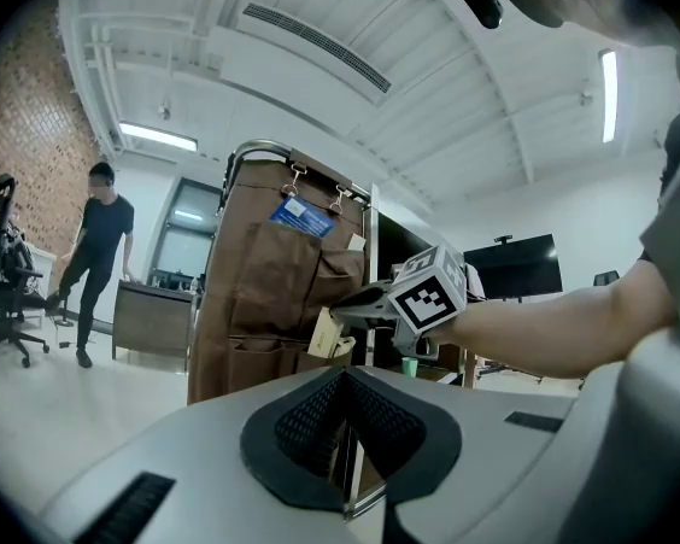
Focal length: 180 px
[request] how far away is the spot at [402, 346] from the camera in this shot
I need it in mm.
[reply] 241 millimeters.
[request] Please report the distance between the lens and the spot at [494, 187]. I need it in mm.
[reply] Roughly 2698 millimeters from the viewpoint.
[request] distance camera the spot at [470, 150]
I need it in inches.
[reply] Approximately 83.0 inches.
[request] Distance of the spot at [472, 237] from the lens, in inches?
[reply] Roughly 122.5 inches from the viewpoint.
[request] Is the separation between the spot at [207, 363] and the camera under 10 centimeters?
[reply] no
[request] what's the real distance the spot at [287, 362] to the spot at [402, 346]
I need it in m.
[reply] Around 0.185 meters.
